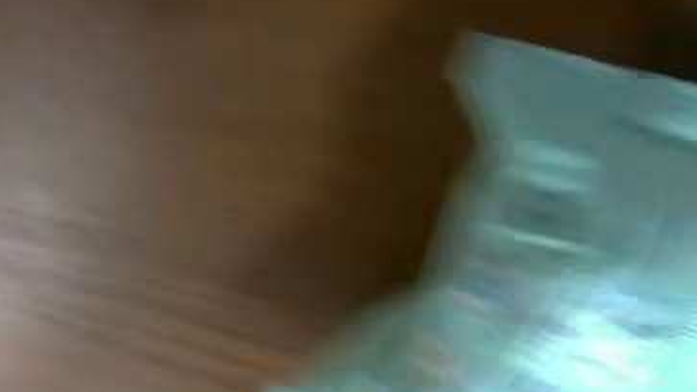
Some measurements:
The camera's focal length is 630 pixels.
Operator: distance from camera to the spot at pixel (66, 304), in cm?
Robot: 19.2cm.
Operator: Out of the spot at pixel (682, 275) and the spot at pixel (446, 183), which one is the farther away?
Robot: The spot at pixel (446, 183).
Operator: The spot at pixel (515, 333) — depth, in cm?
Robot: 10.8cm.
